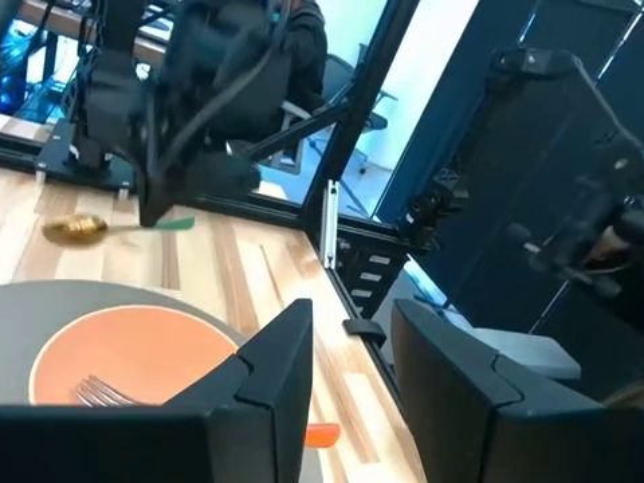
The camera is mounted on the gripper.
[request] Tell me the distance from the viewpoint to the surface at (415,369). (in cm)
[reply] 8.8 centimetres
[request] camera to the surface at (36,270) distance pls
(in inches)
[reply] 17.6 inches
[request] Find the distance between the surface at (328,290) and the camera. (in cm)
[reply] 65.1 centimetres
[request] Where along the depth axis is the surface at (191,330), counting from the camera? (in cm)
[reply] 36.9 centimetres
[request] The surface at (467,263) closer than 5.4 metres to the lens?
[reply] yes
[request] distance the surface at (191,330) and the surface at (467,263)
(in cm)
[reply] 264.7 centimetres
